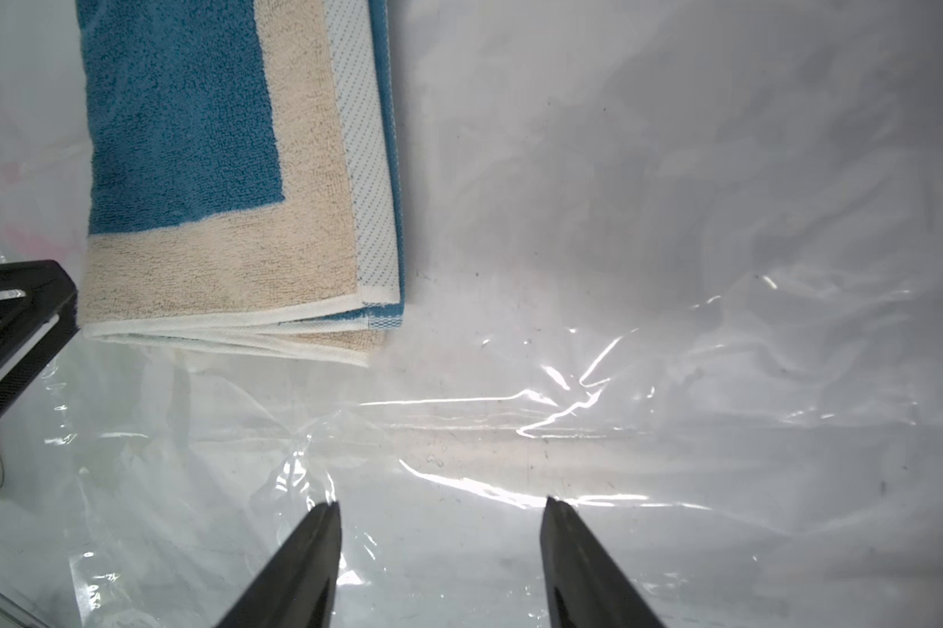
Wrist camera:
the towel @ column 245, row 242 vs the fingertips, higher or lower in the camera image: higher
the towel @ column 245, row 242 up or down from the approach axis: up
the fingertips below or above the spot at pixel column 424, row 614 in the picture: above
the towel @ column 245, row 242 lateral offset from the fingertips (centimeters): 9.3 to the left
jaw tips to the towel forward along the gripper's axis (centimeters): 10.6
